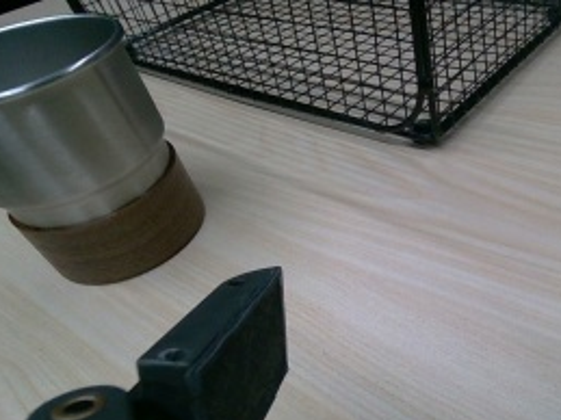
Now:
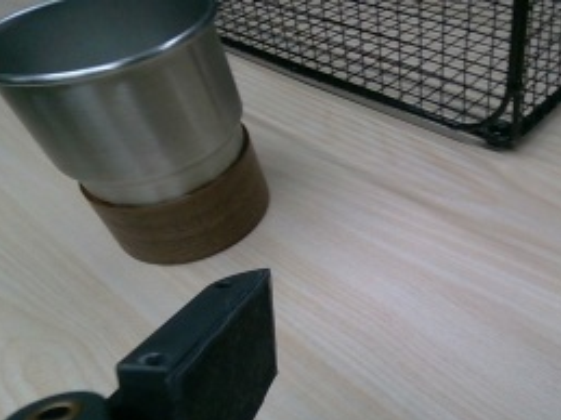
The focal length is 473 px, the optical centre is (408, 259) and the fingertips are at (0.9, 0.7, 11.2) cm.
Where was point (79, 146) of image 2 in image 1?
out of view
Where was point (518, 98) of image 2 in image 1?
[433, 96]
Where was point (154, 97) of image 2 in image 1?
[67, 118]
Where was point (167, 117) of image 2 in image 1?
[83, 137]
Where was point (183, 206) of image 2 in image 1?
[110, 224]
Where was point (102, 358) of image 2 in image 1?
[37, 378]
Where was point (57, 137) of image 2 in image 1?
out of view
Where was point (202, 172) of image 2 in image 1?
[127, 188]
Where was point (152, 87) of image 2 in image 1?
[63, 109]
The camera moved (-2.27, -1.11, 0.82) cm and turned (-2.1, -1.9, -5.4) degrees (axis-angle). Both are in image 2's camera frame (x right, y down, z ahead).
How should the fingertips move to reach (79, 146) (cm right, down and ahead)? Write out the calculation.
Match in image 1: out of view, so can't triangulate
Estimated depth ≈ 15.1 cm
Right of the camera ≈ -10.7 cm
Down from the camera ≈ -3.7 cm
Offset = (right, down, depth) − fingertips = (-10.7, -3.7, 15.1) − (0.9, 0.7, 11.2) = (-11.6, -4.4, 3.9) cm
Between the fingers? no
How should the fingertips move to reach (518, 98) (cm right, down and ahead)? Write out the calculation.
Match in image 1: (433, 96)
Lens distortion: small
With the camera's turn undone = (433, 96) rotated by (2.1, 1.9, 5.4) degrees = (466, 80)
Disparity in x = 466 − 518 = -52 px
Pixels from centre = 466 − 408 = 58 px
Depth = (focal length × move right − pixels from centre × move ahead) ÷ disparity = (473 × (-2.27) − 58 × 0.82) ÷ (-52) = (-1073.71 − 47.56) ÷ (-52) = -1121.27 ÷ (-52) = 21.6 cm
Right of the camera = (x − centre x) × depth ÷ focal length = (518 − 408) × 21.6 ÷ 473 = 5.0 cm
Down from the camera = (y − centre y) × depth ÷ focal length = (98 − 259) × 21.6 ÷ 473 = -7.4 cm
Offset = (right, down, depth) − fingertips = (5.0, -7.4, 21.6) − (0.9, 0.7, 11.2) = (4.1, -8.1, 10.4) cm
Between the fingers? no
